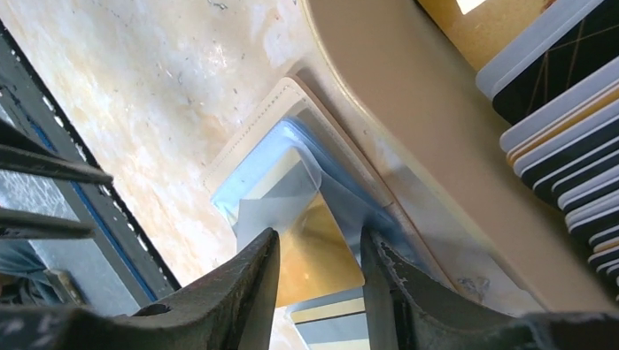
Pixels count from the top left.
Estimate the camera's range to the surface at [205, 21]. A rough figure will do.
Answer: approx. 16 cm
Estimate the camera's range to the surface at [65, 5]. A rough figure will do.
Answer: approx. 23 cm
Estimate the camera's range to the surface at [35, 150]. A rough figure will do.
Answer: approx. 17 cm
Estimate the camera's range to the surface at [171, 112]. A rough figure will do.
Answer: approx. 21 cm
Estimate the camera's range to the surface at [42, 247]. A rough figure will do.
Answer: approx. 68 cm
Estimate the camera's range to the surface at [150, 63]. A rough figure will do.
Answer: approx. 20 cm
